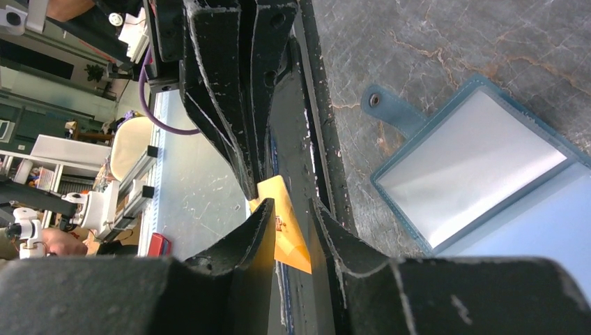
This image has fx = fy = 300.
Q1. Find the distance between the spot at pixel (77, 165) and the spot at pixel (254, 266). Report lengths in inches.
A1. 144.9 inches.

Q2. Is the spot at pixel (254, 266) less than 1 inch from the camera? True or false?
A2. False.

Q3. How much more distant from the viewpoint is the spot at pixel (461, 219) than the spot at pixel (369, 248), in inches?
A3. 4.0 inches.

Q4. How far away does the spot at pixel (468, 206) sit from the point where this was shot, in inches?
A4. 7.3 inches.

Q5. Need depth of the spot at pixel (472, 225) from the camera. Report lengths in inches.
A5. 7.2 inches.

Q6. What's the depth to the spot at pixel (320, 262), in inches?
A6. 3.4 inches.

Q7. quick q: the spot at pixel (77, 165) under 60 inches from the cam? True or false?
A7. False.

